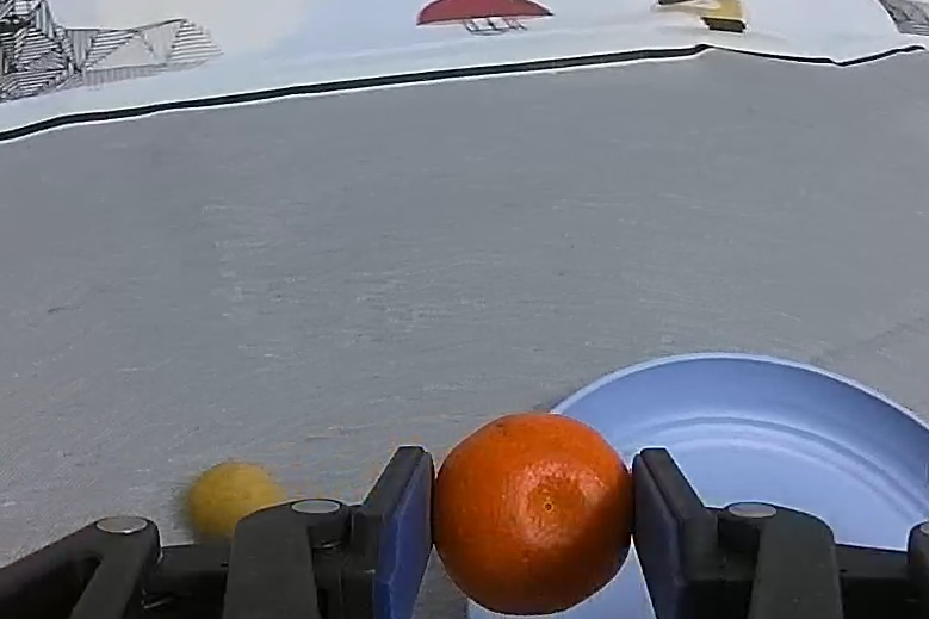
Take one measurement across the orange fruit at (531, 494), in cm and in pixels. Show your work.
Real span ≈ 3.3 cm
Edge pixels: (531, 414), (531, 613)
Apparent span = 613 − 414 = 199 px
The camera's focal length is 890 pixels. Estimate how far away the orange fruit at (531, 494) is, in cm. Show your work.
Depth = focal length × real span / apparent span = 890 × 3.3 / 199 = 14.8 cm
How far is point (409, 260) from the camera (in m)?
0.345
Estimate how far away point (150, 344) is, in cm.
28.8
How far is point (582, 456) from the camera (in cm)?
14.2
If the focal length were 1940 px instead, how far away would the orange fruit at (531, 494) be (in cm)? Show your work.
Depth = focal length × real span / apparent span = 1940 × 3.3 / 199 = 32.2 cm
